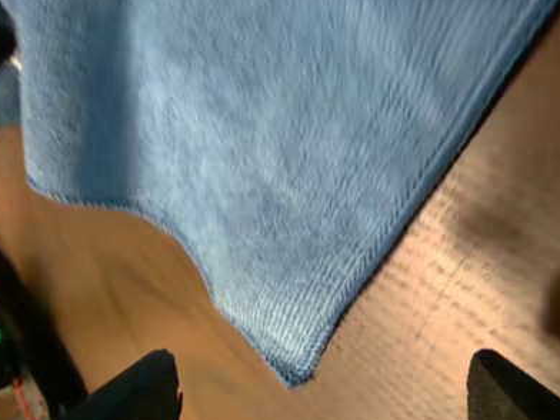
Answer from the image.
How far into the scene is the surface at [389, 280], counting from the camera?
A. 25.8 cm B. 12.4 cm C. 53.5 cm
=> B. 12.4 cm
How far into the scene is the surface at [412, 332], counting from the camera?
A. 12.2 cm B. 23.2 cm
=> A. 12.2 cm
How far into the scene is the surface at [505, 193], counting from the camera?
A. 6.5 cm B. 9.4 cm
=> B. 9.4 cm
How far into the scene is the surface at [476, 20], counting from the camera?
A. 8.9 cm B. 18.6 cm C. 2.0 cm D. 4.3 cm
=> A. 8.9 cm
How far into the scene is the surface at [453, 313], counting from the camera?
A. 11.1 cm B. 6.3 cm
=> A. 11.1 cm
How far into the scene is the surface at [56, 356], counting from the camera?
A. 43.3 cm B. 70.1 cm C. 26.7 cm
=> A. 43.3 cm
